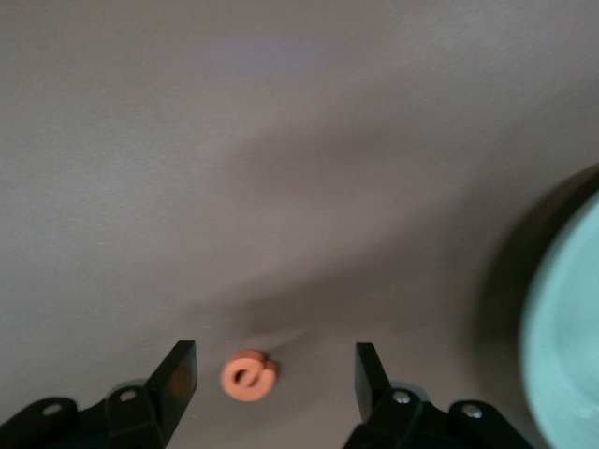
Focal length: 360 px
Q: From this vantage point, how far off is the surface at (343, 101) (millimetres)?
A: 171 mm
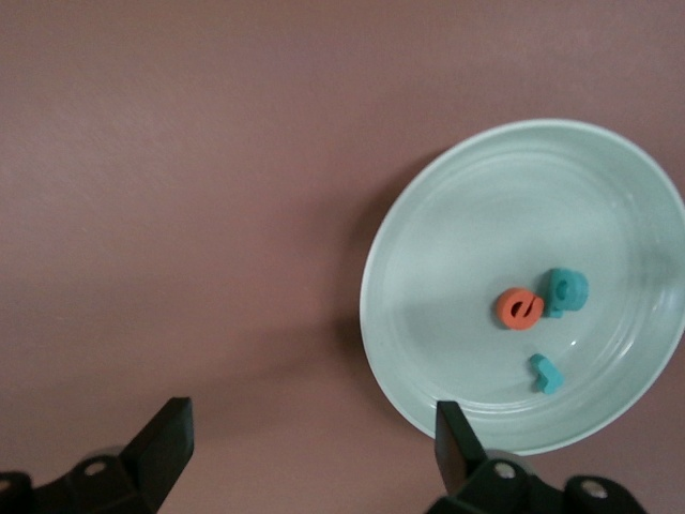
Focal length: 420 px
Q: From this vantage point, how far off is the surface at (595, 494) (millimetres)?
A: 93 mm
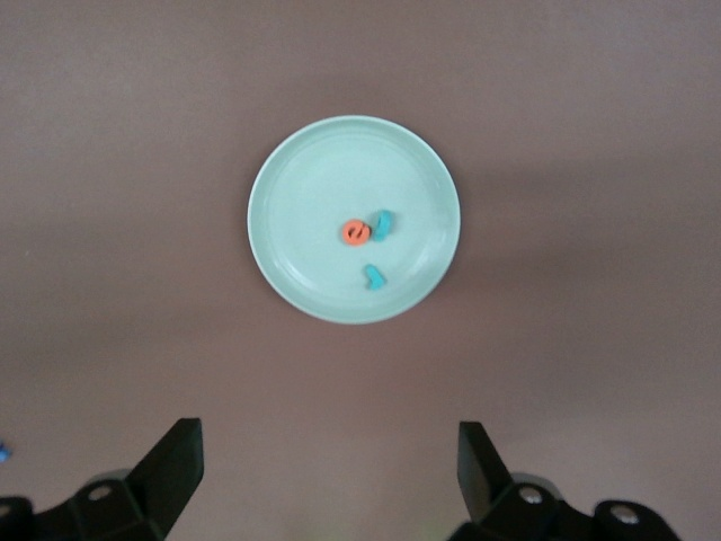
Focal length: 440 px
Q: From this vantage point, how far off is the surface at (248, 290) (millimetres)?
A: 451 mm
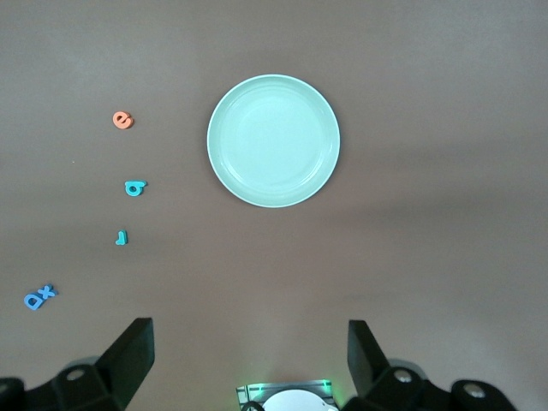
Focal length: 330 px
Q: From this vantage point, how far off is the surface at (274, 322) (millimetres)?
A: 631 mm
